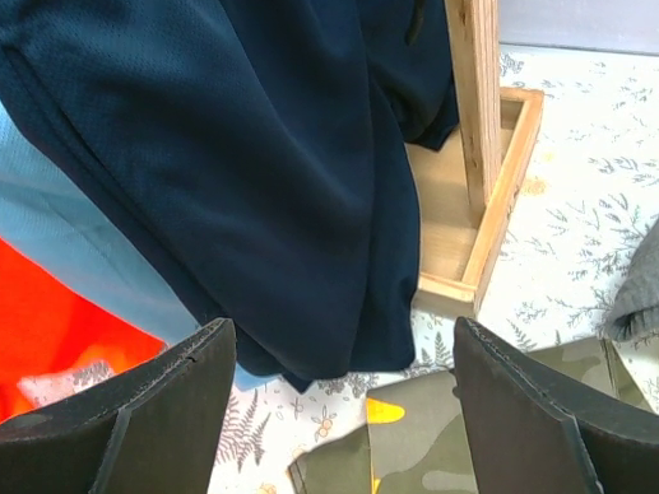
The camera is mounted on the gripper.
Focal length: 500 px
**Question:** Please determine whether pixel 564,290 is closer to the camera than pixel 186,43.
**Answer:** no

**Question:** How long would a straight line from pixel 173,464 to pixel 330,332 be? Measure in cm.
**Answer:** approximately 23.6 centimeters

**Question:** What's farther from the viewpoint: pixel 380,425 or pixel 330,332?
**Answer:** pixel 380,425

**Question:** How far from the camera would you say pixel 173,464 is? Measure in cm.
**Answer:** approximately 9.7 centimeters

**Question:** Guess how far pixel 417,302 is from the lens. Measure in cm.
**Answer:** approximately 46.1 centimeters

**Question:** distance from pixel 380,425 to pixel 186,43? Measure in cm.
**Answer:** approximately 33.3 centimeters

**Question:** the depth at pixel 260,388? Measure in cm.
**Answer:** approximately 48.9 centimeters

